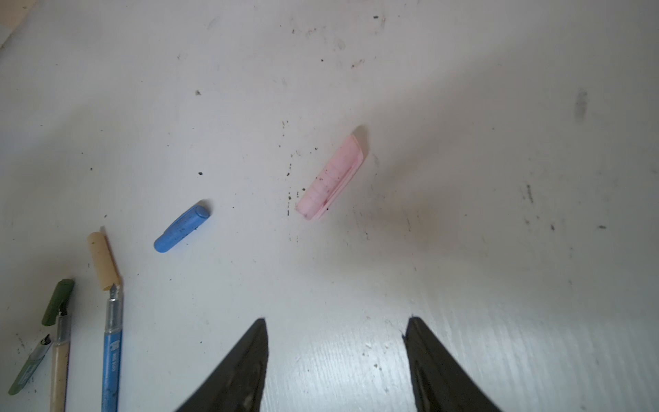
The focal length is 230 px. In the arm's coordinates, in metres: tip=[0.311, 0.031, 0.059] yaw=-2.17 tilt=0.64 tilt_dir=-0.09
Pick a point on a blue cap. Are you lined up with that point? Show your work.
Blue cap: at (195, 216)
Spot straight below the gripper: (363, 293)
Offset right in the image ≈ -0.134 m
Offset up in the image ≈ 0.047 m
Image right, in the arm's axes = (cos(yaw), sin(yaw)) = (cos(-2.17), sin(-2.17)) = (-0.564, -0.826)
Image up, in the arm's axes = (-sin(yaw), cos(yaw)) = (0.826, -0.564)
Move = offset right × image right + offset up × image up = -0.134 × (-0.564, -0.826) + 0.047 × (0.826, -0.564) = (0.114, 0.084) m
Target = tip + move = (0.311, 0.031) + (0.114, 0.084) = (0.425, 0.115) m
Distance to move = √(0.114² + 0.084²) = 0.142 m
Lined up (within 0.02 m)? 0.142 ≥ 0.02, so no
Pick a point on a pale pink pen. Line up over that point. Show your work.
Pale pink pen: at (344, 163)
Spot straight below the gripper: (363, 293)
Offset right in the image ≈ -0.011 m
Offset up in the image ≈ 0.078 m
Image right, in the arm's axes = (cos(yaw), sin(yaw)) = (cos(-2.17), sin(-2.17)) = (-0.564, -0.826)
Image up, in the arm's axes = (-sin(yaw), cos(yaw)) = (0.826, -0.564)
Move = offset right × image right + offset up × image up = -0.011 × (-0.564, -0.826) + 0.078 × (0.826, -0.564) = (0.071, -0.035) m
Target = tip + move = (0.311, 0.031) + (0.071, -0.035) = (0.382, -0.004) m
Distance to move = √(0.071² + (-0.035)²) = 0.079 m
Already lined up (within 0.02 m)? 0.079 ≥ 0.02, so no
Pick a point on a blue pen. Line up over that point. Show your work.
Blue pen: at (115, 308)
Spot straight below the gripper: (363, 293)
Offset right in the image ≈ -0.247 m
Offset up in the image ≈ -0.035 m
Image right, in the arm's axes = (cos(yaw), sin(yaw)) = (cos(-2.17), sin(-2.17)) = (-0.564, -0.826)
Image up, in the arm's axes = (-sin(yaw), cos(yaw)) = (0.826, -0.564)
Move = offset right × image right + offset up × image up = -0.247 × (-0.564, -0.826) + (-0.035) × (0.826, -0.564) = (0.110, 0.224) m
Target = tip + move = (0.311, 0.031) + (0.110, 0.224) = (0.421, 0.255) m
Distance to move = √(0.110² + 0.224²) = 0.250 m
Already lined up (within 0.02 m)? 0.250 ≥ 0.02, so no
